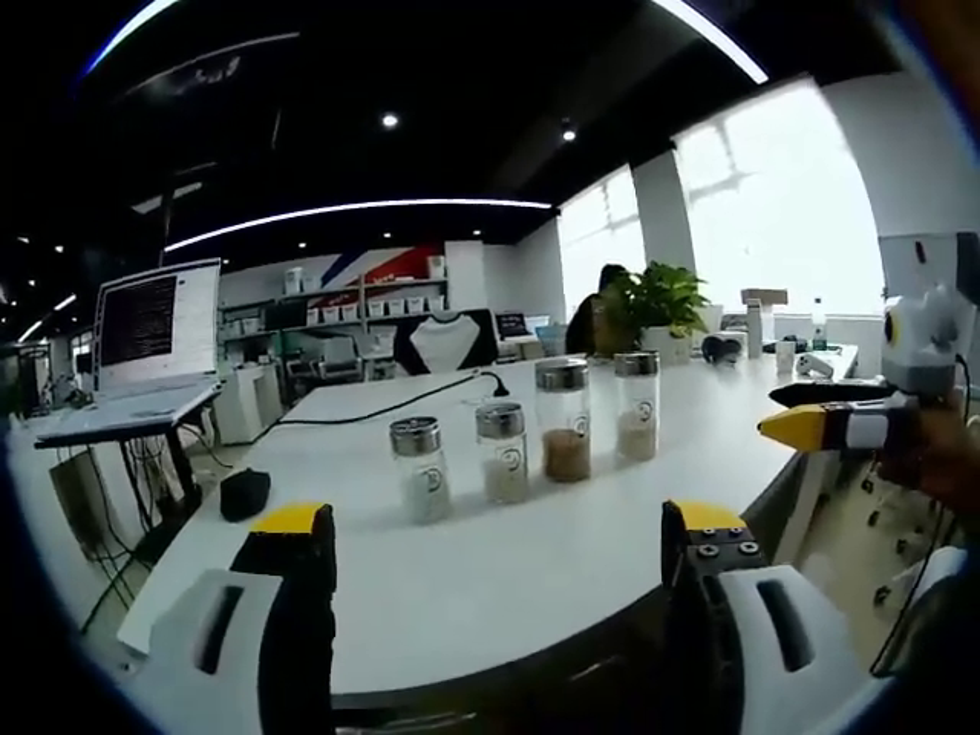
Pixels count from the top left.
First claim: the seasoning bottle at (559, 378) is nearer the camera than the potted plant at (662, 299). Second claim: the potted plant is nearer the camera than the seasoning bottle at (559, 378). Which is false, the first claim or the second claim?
the second claim
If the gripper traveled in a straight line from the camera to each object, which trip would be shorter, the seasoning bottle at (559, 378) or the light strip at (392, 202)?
the seasoning bottle
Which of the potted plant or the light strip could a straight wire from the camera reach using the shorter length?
the potted plant
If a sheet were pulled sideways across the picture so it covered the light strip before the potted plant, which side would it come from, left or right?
left
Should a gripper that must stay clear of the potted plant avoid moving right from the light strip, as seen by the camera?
yes
